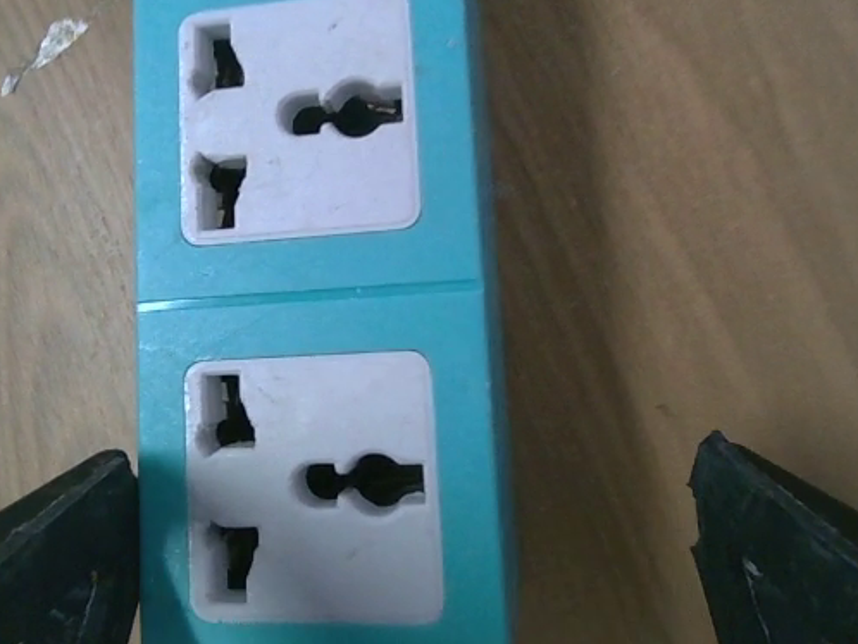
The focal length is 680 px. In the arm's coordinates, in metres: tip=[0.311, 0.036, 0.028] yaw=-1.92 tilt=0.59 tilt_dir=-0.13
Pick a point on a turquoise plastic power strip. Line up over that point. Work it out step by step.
Turquoise plastic power strip: pixel (324, 501)
Going straight down, the gripper lands at: (421, 485)
Gap right in the image: about -0.011 m
Gap up in the image: about -0.001 m
Image right, in the arm's axes = (cos(yaw), sin(yaw)) = (cos(-1.92), sin(-1.92)) = (-0.342, -0.940)
Image up, in the arm's axes = (-sin(yaw), cos(yaw)) = (0.940, -0.342)
Move = gap right * image right + gap up * image up = -0.011 * (-0.342, -0.940) + (-0.001) * (0.940, -0.342) = (0.003, 0.011) m
Target = tip + move = (0.311, 0.036) + (0.003, 0.011) = (0.314, 0.047) m
Distance to move = sqrt(0.003^2 + 0.011^2) = 0.011 m
Already lined up (within 0.02 m)? 0.011 < 0.02, so yes
